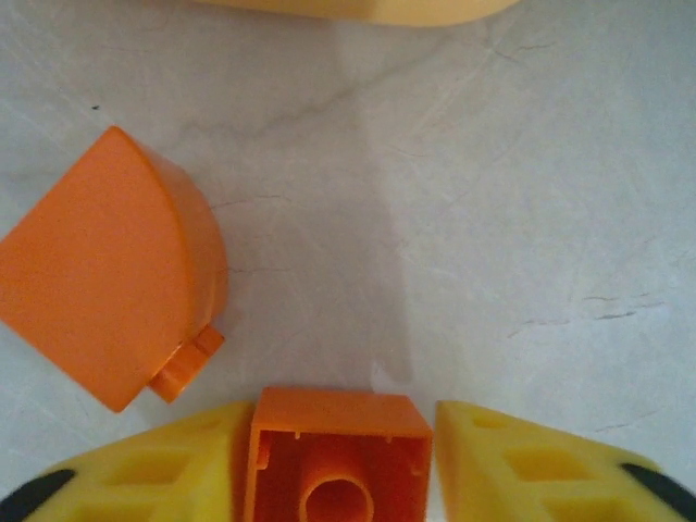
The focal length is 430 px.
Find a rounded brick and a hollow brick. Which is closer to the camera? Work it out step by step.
Rounded brick: at (109, 266), depth ~ 6.3 cm
Hollow brick: at (337, 446), depth ~ 8.5 cm
Comparison: 6.3 < 8.5
Closer: rounded brick
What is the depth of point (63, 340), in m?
0.06
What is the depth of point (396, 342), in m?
0.10
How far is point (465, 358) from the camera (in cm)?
9.9
